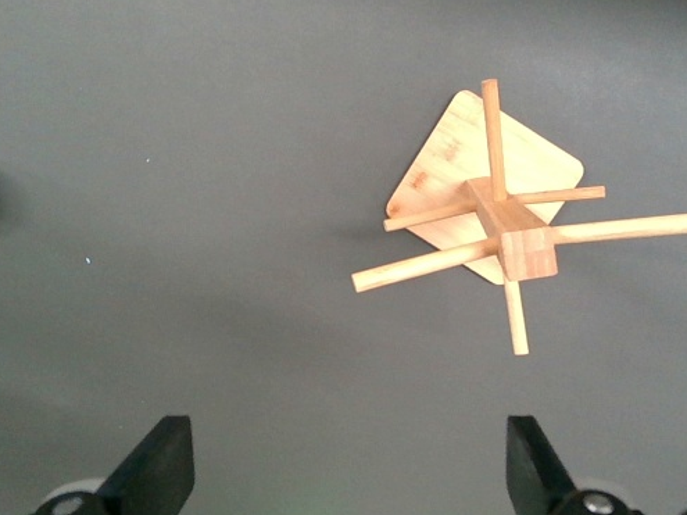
Q: Along the viewing direction, how far away is pixel (200, 512)?
A: 72.6 cm
Q: Tell me which of pixel (511, 482) and pixel (124, 347) is more distant from the lens.
A: pixel (124, 347)
Q: How far is pixel (124, 347) to pixel (511, 482)?
A: 64.5 cm
Q: Pixel (63, 140) to pixel (200, 512), how far?
A: 50.5 cm
Q: I want to know how far pixel (163, 239) is from the camera.
A: 65.9 cm
Q: Tell me how far into the scene pixel (63, 140) sits, measured from the camera.
A: 65.6 cm
Q: Pixel (163, 239) is how far from pixel (301, 179)?
A: 18.7 cm
Q: camera to pixel (301, 179) distance pls
A: 61.6 cm
